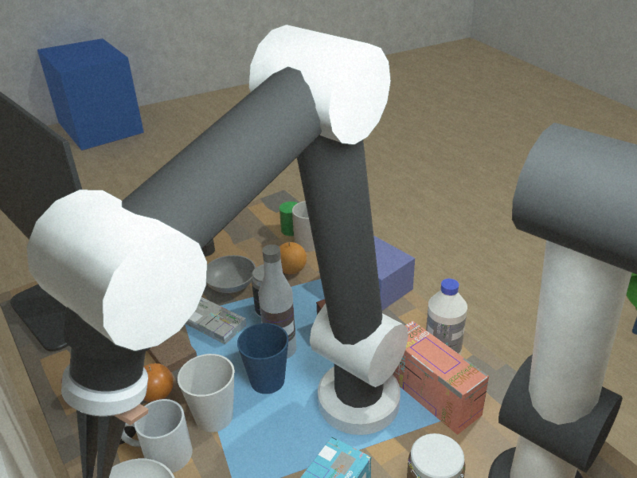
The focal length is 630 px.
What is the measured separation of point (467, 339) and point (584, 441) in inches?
17.88

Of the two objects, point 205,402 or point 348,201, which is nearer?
point 348,201

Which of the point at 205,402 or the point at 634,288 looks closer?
the point at 205,402

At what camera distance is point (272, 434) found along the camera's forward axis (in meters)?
1.034

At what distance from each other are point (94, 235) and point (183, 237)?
0.231 feet

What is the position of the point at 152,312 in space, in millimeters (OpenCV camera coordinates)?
(-139, 61, 528)

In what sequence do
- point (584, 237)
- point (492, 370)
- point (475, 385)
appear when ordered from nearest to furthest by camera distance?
point (584, 237), point (475, 385), point (492, 370)

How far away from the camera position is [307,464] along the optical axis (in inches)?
38.78

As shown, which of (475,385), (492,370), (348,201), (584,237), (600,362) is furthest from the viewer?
(492,370)

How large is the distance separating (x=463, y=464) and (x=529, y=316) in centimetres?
160.4

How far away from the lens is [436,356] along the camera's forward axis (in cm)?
103.2

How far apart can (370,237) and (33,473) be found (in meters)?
0.601

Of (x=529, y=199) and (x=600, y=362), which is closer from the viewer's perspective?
(x=529, y=199)

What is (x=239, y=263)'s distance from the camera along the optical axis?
1.384m

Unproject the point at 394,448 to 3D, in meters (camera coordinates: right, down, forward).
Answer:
(0.121, 0.332, 1.005)

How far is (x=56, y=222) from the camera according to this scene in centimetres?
53.4

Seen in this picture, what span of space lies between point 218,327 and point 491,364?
0.514 metres

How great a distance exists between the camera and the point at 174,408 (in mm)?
993

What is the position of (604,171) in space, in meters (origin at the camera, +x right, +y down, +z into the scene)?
(0.235, -0.055, 0.520)

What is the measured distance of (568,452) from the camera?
0.762 m

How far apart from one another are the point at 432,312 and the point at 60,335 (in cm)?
71.5

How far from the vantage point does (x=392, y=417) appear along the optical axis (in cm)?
103.7

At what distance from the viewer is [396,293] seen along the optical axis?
127.9 cm
